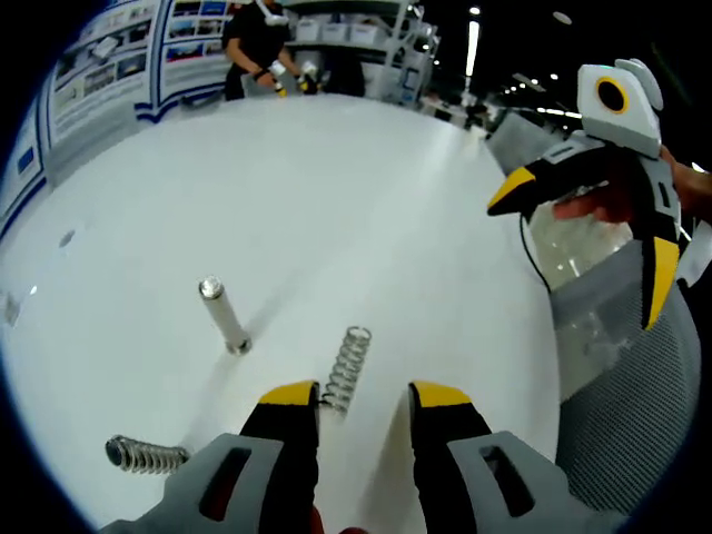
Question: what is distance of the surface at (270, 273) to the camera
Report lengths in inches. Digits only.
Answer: 6.5

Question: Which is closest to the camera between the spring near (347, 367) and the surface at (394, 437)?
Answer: surface at (394, 437)

